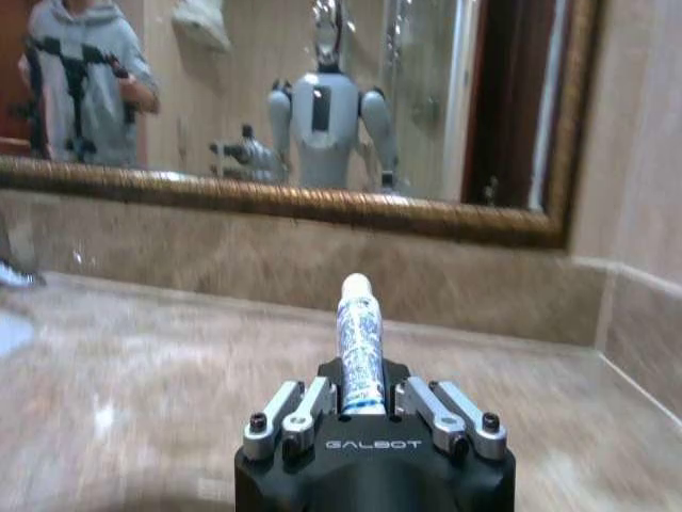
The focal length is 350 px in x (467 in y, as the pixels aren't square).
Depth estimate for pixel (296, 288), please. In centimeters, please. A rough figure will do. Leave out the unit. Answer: 67
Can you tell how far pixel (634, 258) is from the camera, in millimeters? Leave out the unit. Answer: 572
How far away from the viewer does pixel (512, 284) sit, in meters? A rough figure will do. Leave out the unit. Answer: 0.62
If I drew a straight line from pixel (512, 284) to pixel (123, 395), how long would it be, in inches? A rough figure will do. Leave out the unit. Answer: 24
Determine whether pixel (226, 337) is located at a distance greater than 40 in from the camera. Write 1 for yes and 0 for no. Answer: 0
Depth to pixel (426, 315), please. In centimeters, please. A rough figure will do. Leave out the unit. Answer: 64
